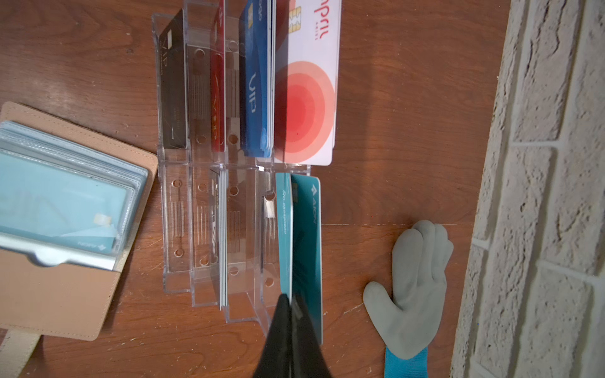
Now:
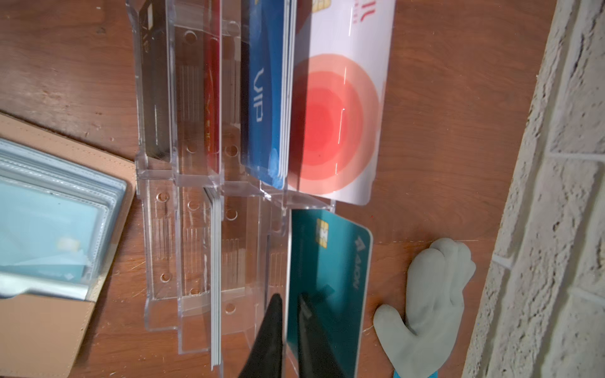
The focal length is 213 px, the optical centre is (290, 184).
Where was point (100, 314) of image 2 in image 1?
[123, 285]
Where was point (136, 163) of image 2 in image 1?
[156, 154]
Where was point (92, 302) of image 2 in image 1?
[118, 273]
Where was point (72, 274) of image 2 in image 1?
[104, 245]
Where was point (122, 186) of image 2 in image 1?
[144, 173]
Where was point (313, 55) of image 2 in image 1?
[290, 62]
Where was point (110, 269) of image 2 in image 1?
[133, 244]
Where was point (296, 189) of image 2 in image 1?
[282, 161]
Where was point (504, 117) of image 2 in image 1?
[470, 113]
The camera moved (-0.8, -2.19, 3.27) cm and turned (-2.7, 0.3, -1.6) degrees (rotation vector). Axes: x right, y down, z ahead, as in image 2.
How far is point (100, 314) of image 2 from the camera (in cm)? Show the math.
In image 1: (123, 285)
Lens distortion: small, but non-square pixels can throw off triangulation
Estimated depth ≈ 16.4 cm
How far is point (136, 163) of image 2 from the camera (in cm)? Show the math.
In image 1: (156, 154)
Lens distortion: small
Corrected for the turn = (156, 154) rotated by (2.7, -0.3, 1.6) degrees = (154, 140)
Disparity in y = 140 - 163 = -23 px
Pixels from centre = 140 - 184 = -44 px
Depth = (focal length · move down - pixels from centre · move ahead) / disparity = (213 · (-2.19) - (-44) · 3.27) / (-23) = (-466.47 - (-143.88)) / (-23) = -322.59 / (-23) = 14.0 cm
